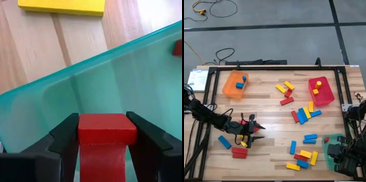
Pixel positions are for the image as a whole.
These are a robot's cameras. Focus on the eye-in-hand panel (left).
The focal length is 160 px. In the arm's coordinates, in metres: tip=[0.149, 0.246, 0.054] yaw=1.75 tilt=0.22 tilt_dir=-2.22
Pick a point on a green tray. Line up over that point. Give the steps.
Green tray: at (123, 86)
Spot straight below the gripper: (100, 119)
Error right in the image ≈ 0.018 m
Error up in the image ≈ 0.013 m
Image right, in the arm's axes = (cos(yaw), sin(yaw)) = (cos(1.75), sin(1.75)) = (-0.178, 0.984)
Image up, in the arm's axes = (-sin(yaw), cos(yaw)) = (-0.984, -0.178)
Move = error right × image right + error up × image up = 0.018 × (-0.178, 0.984) + 0.013 × (-0.984, -0.178) = (-0.016, 0.015) m
New position = tip + move = (0.149, 0.246) + (-0.016, 0.015) = (0.133, 0.261) m
Distance to move = √((-0.016)² + 0.015²) = 0.022 m
Lined up already (within 0.02 m)? 0.022 ≥ 0.02, so no
